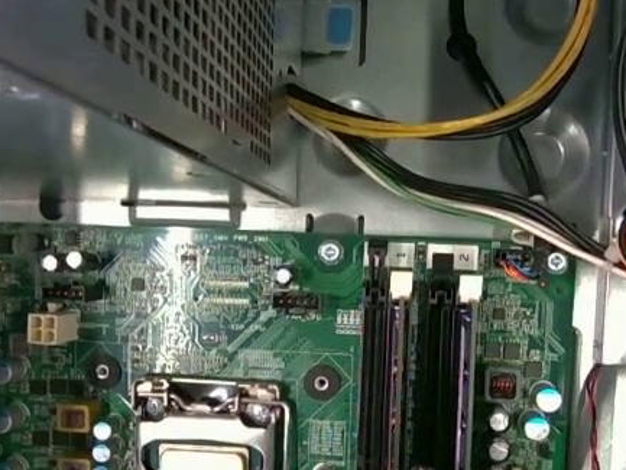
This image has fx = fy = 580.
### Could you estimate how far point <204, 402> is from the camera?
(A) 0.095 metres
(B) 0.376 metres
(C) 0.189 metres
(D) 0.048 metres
(C)

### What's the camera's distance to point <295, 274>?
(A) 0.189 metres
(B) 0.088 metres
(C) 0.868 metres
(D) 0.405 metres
(A)

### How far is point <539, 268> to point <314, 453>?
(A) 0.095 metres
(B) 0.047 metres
(A)

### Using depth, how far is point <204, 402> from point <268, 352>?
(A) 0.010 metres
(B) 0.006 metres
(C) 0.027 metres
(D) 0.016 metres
(C)

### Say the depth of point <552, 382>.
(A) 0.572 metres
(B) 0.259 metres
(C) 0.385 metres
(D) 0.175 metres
(D)

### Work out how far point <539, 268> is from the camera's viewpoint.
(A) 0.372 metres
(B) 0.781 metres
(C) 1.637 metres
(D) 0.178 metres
(D)

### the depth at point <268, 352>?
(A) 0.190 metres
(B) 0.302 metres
(A)

